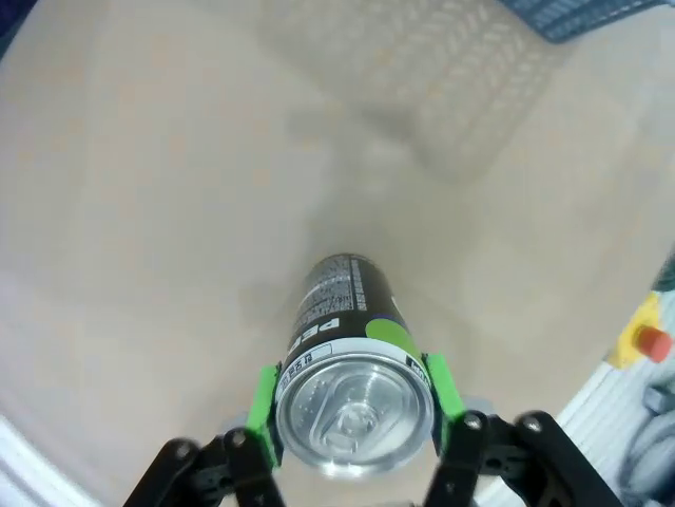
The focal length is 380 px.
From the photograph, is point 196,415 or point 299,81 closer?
point 299,81

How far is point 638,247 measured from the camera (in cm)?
25.5

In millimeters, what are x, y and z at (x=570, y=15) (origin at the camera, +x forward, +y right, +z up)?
(175, 145, 166)

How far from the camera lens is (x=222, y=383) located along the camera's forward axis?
10.43 inches

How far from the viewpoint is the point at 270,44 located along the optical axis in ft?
0.723

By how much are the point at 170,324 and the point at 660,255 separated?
0.411 metres

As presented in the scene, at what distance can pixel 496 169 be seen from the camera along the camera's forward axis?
24.1 centimetres

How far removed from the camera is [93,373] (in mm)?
261

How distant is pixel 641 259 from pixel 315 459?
306 millimetres

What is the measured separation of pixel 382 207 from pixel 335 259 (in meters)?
0.046

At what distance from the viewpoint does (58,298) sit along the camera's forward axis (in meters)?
0.248

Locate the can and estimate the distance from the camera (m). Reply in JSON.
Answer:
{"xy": [343, 316], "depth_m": 0.140}

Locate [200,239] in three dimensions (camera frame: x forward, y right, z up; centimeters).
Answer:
(24.4, -9.7, 2.2)

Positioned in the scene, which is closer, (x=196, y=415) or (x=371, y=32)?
(x=371, y=32)

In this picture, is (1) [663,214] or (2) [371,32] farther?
(1) [663,214]

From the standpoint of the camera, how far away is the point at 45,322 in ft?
0.826

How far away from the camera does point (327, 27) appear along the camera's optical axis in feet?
0.720

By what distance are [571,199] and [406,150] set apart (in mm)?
130
